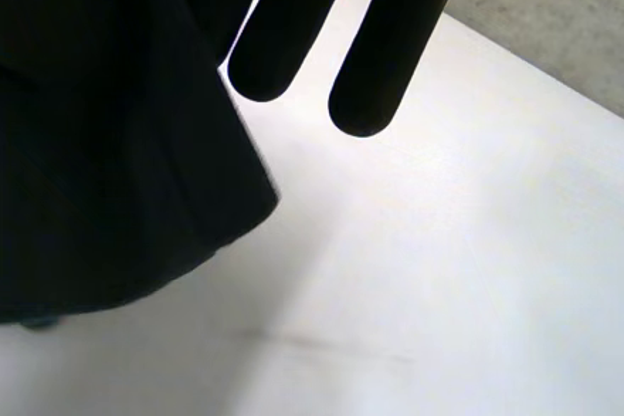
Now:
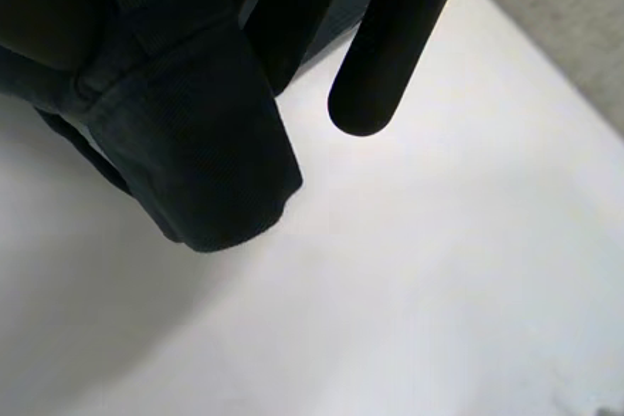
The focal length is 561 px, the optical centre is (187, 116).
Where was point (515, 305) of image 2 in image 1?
[613, 334]
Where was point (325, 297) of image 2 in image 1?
[436, 409]
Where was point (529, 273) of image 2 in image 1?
[606, 289]
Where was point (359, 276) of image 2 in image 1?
[457, 366]
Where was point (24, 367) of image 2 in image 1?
out of view
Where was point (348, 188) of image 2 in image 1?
[402, 263]
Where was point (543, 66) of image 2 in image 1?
[509, 59]
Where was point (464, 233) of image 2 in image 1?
[529, 269]
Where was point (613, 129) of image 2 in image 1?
[594, 101]
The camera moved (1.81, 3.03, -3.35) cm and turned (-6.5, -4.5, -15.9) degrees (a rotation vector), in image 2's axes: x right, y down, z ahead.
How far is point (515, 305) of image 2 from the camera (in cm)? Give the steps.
Match in image 1: (613, 334)
Lens distortion: small
Corrected for the turn = (613, 334) rotated by (6.5, 4.5, 15.9) degrees = (592, 388)
Shift in y = 388 − 305 = 83 px
Pixels from centre = 388 − 116 = 272 px
Depth = (focal length × move down − pixels from centre × move ahead) / shift = (561 × 3.03 − 272 × (-3.35)) / 83 = (1699.83 − (-911.2)) / 83 = 2611.03 / 83 = 31.5 cm
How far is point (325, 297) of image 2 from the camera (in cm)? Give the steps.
Match in image 1: (436, 409)
Lens distortion: small
Corrected for the turn = (436, 409) rotated by (6.5, 4.5, 15.9) degrees = (394, 401)
Shift in y = 401 − 297 = 104 px
Pixels from centre = 401 − 116 = 285 px
Depth = (focal length × move down − pixels from centre × move ahead) / shift = (561 × 3.03 − 285 × (-3.35)) / 104 = (1699.83 − (-954.75)) / 104 = 2654.58 / 104 = 25.5 cm
